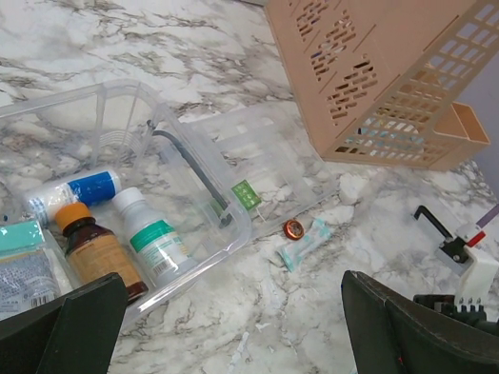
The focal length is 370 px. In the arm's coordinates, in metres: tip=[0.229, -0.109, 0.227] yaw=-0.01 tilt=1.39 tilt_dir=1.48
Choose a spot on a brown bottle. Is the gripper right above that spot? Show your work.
Brown bottle: pixel (96, 254)
Where the gripper would land: (132, 365)
Offset right in the picture ≈ -0.049 m
Offset up in the picture ≈ 0.076 m
Picture right, in the arm's axes = (cos(yaw), sin(yaw)) = (cos(-0.01), sin(-0.01)) = (1.000, -0.010)
Picture up, in the arm's axes = (-sin(yaw), cos(yaw)) = (0.010, 1.000)
Move = offset right * picture right + offset up * picture up = -0.049 * (1.000, -0.010) + 0.076 * (0.010, 1.000) = (-0.048, 0.076) m
New position = tip + move = (0.229, -0.109) + (-0.048, 0.076) = (0.181, -0.033) m
Length of the move = sqrt((-0.048)^2 + 0.076^2) = 0.090 m
Lined up (within 0.02 m)? 0.090 >= 0.02, so no
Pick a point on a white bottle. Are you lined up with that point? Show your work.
White bottle: pixel (155, 242)
Where the gripper would land: (132, 365)
Offset right in the picture ≈ -0.002 m
Offset up in the picture ≈ 0.097 m
Picture right, in the arm's axes = (cos(yaw), sin(yaw)) = (cos(-0.01), sin(-0.01)) = (1.000, -0.010)
Picture up, in the arm's axes = (-sin(yaw), cos(yaw)) = (0.010, 1.000)
Move = offset right * picture right + offset up * picture up = -0.002 * (1.000, -0.010) + 0.097 * (0.010, 1.000) = (-0.001, 0.097) m
New position = tip + move = (0.229, -0.109) + (-0.001, 0.097) = (0.228, -0.012) m
Length of the move = sqrt((-0.001)^2 + 0.097^2) = 0.097 m
Lined up (within 0.02 m)? 0.097 >= 0.02, so no
